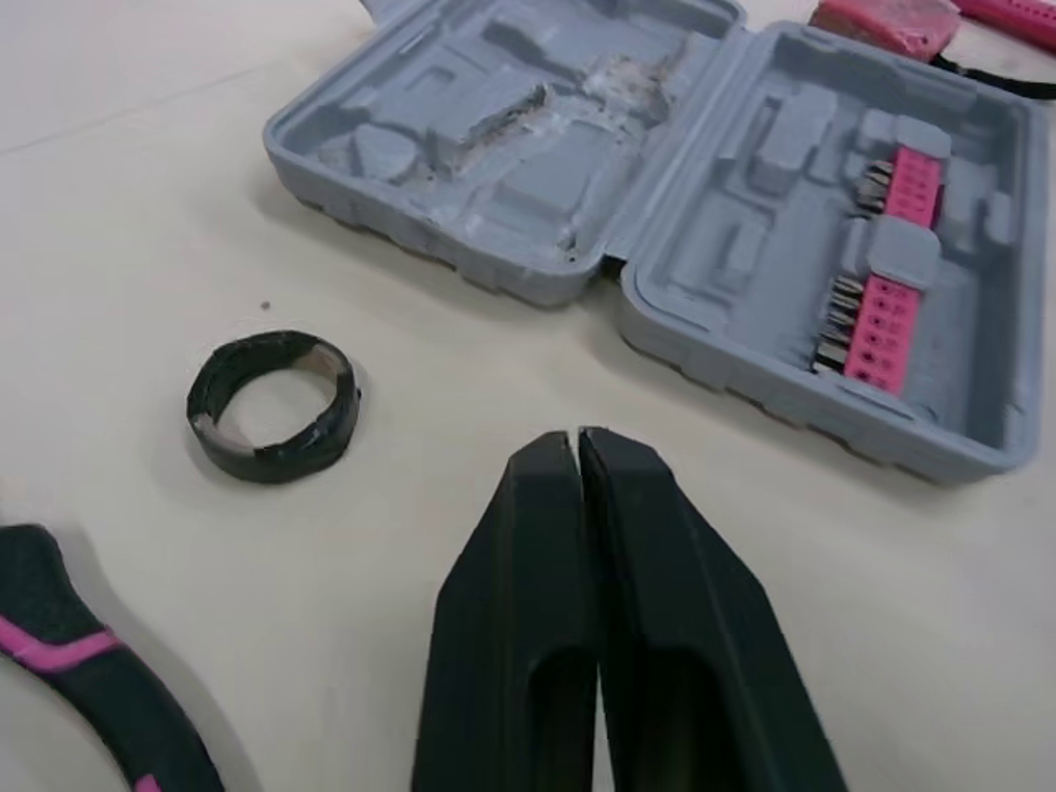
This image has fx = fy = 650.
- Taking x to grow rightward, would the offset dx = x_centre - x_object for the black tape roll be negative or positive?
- Positive.
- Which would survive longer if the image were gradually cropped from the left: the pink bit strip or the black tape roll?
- The black tape roll.
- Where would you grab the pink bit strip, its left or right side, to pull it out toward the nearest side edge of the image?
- Left.
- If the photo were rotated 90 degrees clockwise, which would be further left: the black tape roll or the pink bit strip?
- The pink bit strip.
